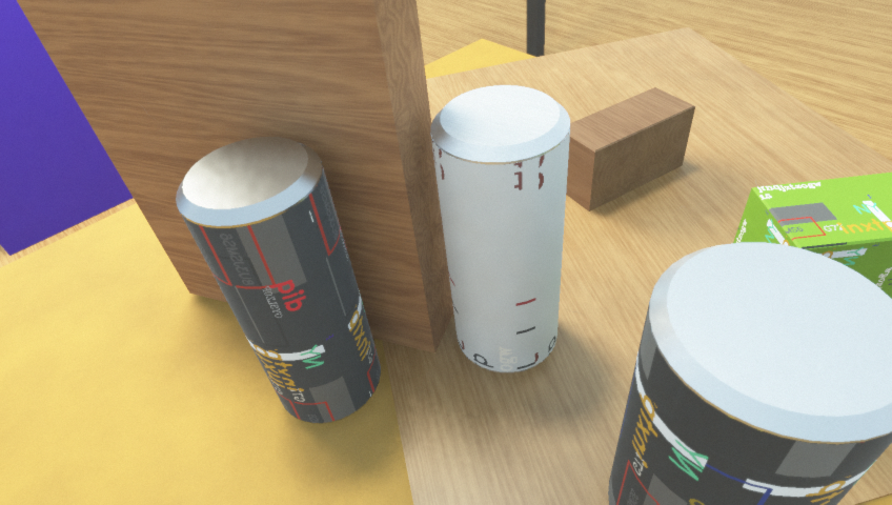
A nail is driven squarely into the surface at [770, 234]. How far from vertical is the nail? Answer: about 90°
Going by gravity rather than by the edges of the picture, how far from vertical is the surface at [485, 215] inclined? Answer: about 0°
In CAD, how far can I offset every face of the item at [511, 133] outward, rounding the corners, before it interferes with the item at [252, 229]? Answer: about 4 cm
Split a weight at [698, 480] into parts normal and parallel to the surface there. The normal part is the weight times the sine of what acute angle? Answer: about 0°
